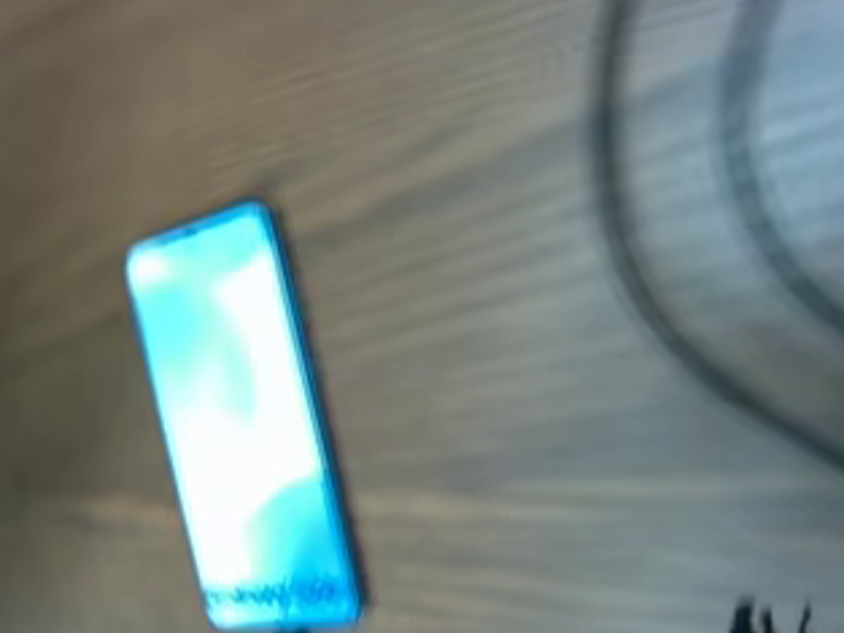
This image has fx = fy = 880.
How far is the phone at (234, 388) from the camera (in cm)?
33.5
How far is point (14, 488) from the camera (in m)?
0.421
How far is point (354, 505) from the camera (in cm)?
32.3
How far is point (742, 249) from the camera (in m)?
0.245
